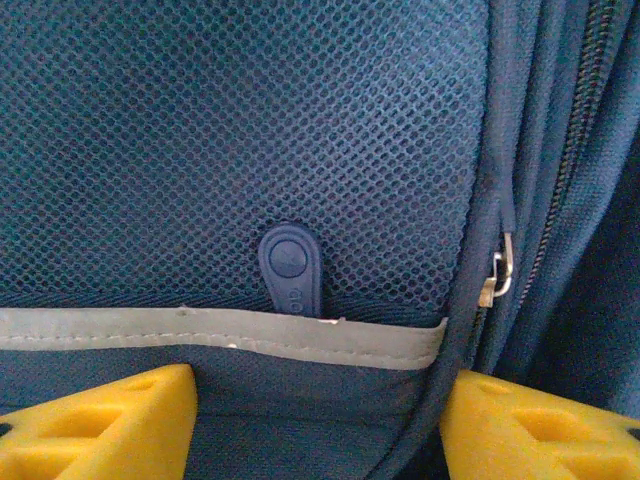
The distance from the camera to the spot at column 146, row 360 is 8.7 centimetres.
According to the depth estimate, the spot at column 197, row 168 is 7.9 centimetres from the camera.
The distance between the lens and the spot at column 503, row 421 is 6.7 centimetres.
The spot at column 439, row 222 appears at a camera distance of 7.6 centimetres.
